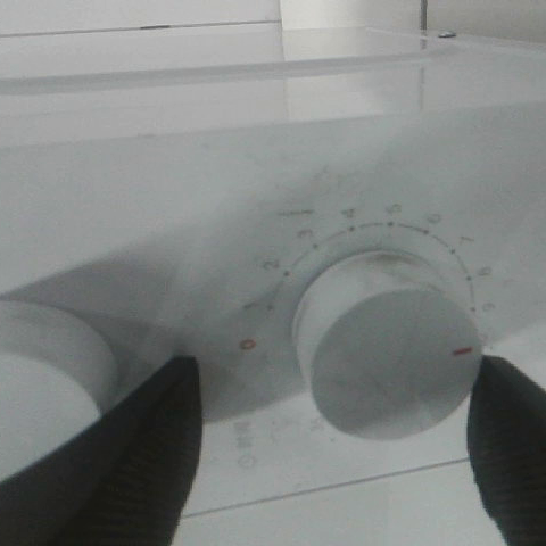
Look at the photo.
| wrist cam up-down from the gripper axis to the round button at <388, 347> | 0.015 m up |
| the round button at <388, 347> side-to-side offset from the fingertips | 0.011 m to the right |
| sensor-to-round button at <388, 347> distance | 0.111 m |
